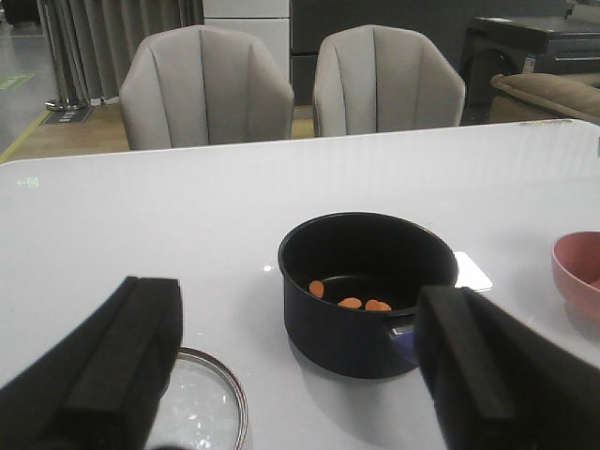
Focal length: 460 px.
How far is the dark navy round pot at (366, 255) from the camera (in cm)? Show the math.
Actual span ≈ 17.6 cm
Opposite edges: (319, 365), (390, 216)
Apparent span = √((390 − 319)² + (365 − 216)²) = 165 px
Distance from the camera = focal length × actual span / apparent span = 460 × 17.6 / 165 = 49.1 cm
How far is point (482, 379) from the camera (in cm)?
8.1
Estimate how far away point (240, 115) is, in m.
1.40
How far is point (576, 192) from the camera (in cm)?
76.6
